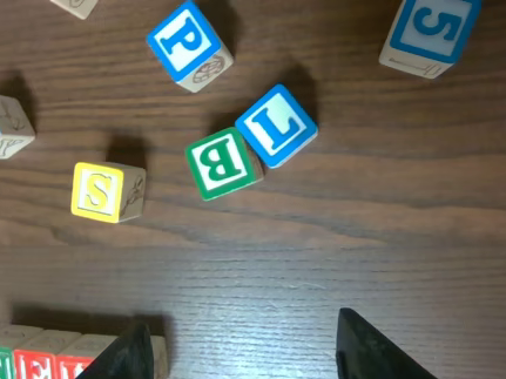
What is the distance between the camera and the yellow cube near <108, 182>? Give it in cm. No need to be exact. Seen from the camera, the yellow cube near <108, 182> lies at a depth of 21 centimeters.
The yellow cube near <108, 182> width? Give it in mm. The width of the yellow cube near <108, 182> is 39 millimeters.
